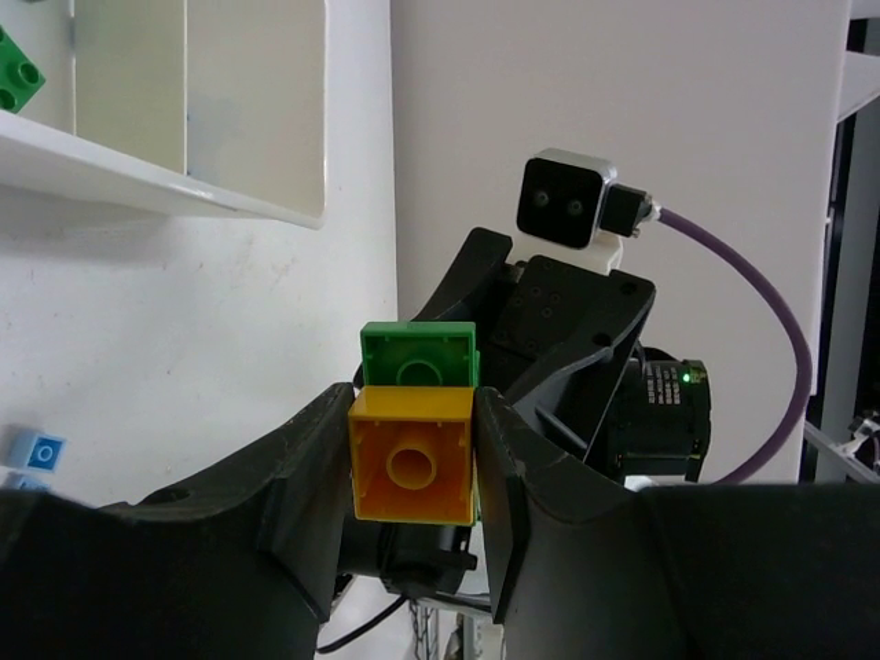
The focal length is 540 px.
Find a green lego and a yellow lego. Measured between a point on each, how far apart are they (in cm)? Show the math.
Green lego: pixel (420, 358), depth ≈ 15.1 cm
Yellow lego: pixel (413, 480), depth ≈ 13.8 cm
Difference in the image plane ≈ 3.1 cm
Depth difference = 15.1 − 13.8 = 1.3 cm
Straight-line distance = √(difference in the image plane² + depth difference²) = √(3.1² + 1.3²) = 3.4 cm
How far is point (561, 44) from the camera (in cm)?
67.6
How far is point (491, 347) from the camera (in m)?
0.254
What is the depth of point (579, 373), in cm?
23.2
